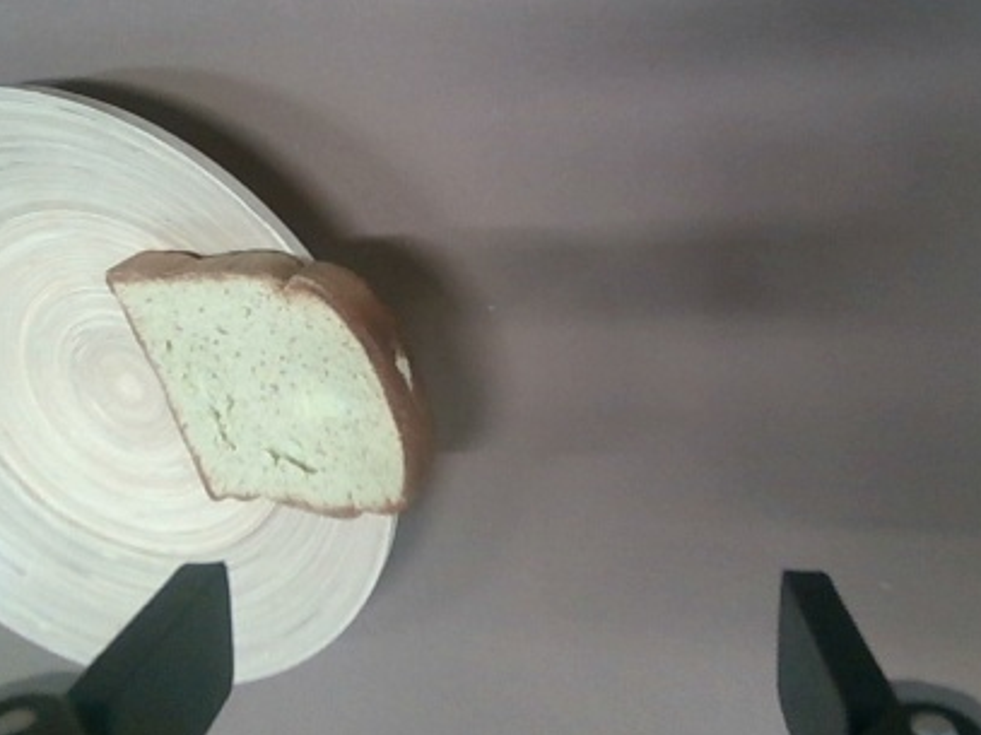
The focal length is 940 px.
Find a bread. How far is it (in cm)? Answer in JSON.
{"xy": [275, 355], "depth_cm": 35.1}
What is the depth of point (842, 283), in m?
0.35
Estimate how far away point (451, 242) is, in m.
0.38
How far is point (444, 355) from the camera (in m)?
0.40
